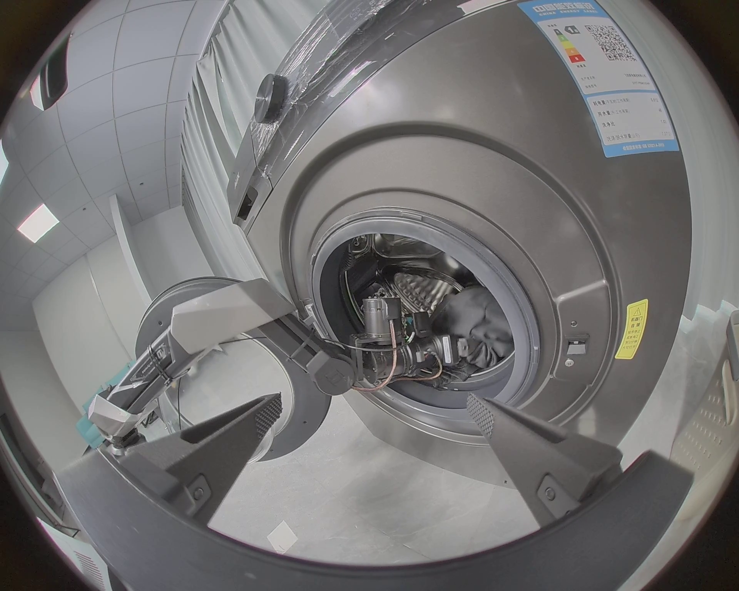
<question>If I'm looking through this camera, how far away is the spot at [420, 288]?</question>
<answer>0.555 m</answer>
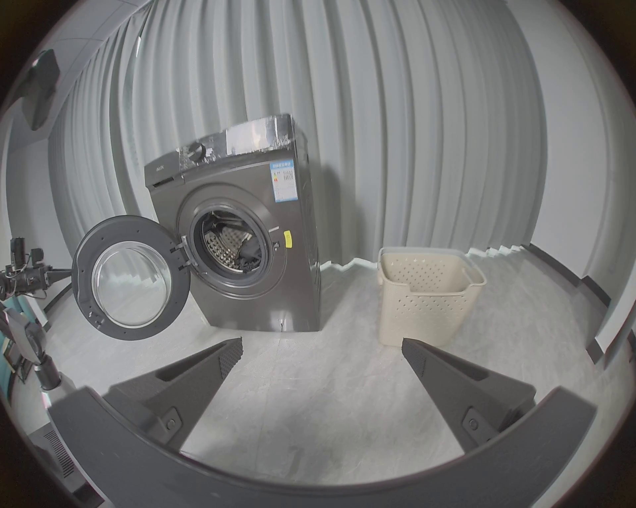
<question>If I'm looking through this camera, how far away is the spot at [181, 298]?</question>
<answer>0.568 m</answer>
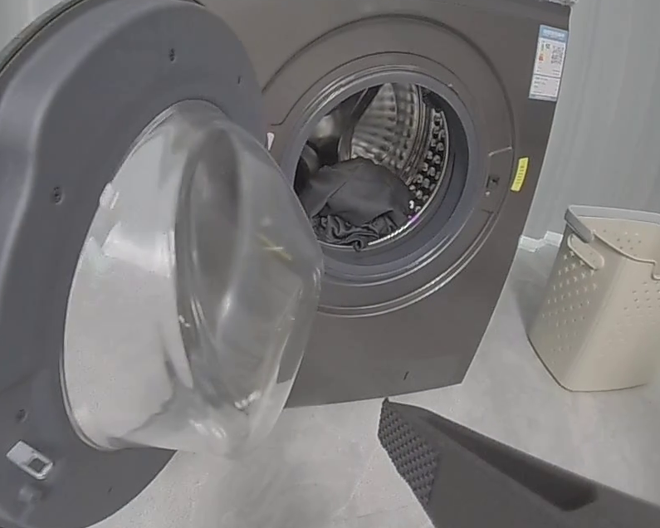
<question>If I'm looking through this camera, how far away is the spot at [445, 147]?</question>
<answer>0.714 m</answer>
